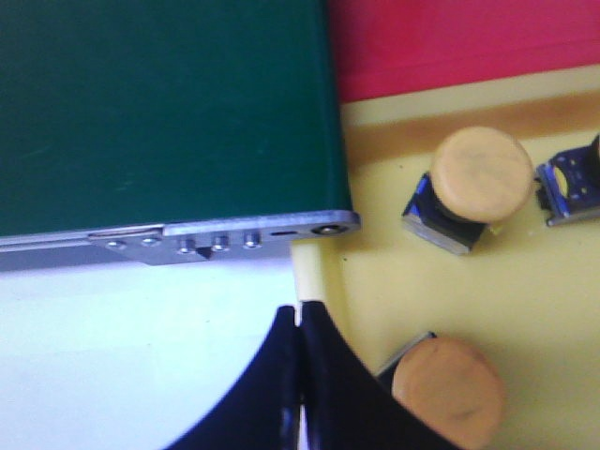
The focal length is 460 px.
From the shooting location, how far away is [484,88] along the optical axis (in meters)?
0.241

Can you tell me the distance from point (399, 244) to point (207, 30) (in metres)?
0.144

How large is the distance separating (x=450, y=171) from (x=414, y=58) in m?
0.129

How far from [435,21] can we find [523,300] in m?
0.172

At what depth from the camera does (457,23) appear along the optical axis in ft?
0.934

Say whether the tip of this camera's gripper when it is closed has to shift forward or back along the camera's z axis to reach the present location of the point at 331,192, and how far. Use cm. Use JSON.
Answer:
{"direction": "forward", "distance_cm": 7.2}

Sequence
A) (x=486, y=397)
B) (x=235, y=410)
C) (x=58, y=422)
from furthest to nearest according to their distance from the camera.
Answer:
(x=58, y=422) → (x=486, y=397) → (x=235, y=410)

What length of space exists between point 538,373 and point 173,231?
18.7 centimetres

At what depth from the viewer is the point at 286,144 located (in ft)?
0.642

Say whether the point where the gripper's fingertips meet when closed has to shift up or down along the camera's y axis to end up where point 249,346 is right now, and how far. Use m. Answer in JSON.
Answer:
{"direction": "down", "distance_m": 0.038}

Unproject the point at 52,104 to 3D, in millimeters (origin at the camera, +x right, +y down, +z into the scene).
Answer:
(-110, -49, 209)

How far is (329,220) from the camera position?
0.185 metres

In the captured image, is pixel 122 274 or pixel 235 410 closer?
pixel 235 410

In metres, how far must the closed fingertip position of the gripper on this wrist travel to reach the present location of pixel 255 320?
0.136

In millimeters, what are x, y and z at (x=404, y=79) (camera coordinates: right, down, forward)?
(57, -72, 246)

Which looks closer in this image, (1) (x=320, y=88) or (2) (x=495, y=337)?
(1) (x=320, y=88)

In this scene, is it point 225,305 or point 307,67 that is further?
point 225,305

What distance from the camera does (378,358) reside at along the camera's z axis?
0.237 m

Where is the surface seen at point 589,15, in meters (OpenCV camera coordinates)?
(0.176, -0.120, 0.280)

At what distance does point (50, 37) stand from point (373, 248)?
190mm

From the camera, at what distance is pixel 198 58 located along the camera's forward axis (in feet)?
0.688

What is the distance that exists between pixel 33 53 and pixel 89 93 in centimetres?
3.6

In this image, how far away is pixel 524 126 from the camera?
0.832ft

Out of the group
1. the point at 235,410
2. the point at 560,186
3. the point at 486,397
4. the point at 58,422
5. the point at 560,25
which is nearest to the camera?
the point at 235,410

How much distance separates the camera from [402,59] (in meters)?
0.282

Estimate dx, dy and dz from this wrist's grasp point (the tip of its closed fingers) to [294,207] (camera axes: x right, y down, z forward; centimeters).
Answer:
(-0.4, -3.5, 7.2)

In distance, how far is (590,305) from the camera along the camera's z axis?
0.234m
